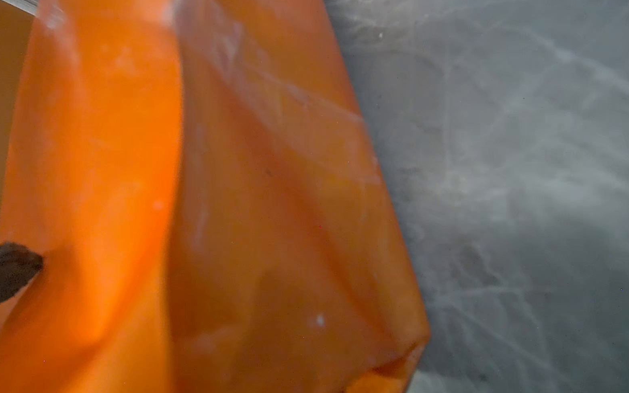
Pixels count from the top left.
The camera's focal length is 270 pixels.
distance from camera to the surface at (431, 131) (inches) = 3.3
the surface at (127, 184) or the surface at (443, 368) farther away = surface at (443, 368)
the surface at (512, 146) depth value (inches) = 2.8
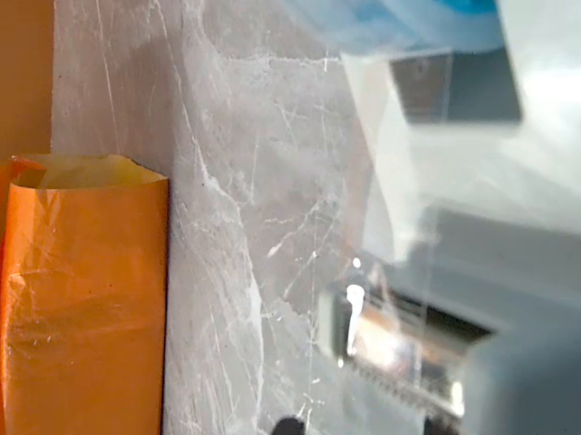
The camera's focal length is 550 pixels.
distance from camera to the surface at (393, 149) (inches) = 3.5
the surface at (435, 15) or the surface at (225, 395) farther away = surface at (225, 395)
the surface at (474, 42) depth value (inches) = 2.4
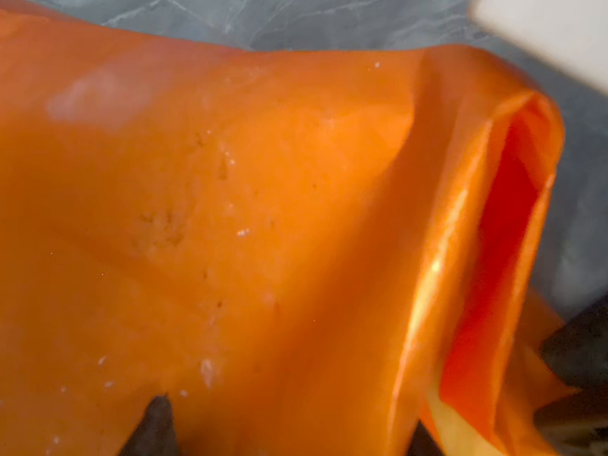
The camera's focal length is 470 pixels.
distance from camera to the surface at (487, 129) (inches) = 3.0
the surface at (308, 450) or the surface at (243, 15) farther away = surface at (243, 15)
the surface at (129, 386) depth value (inches) = 3.9
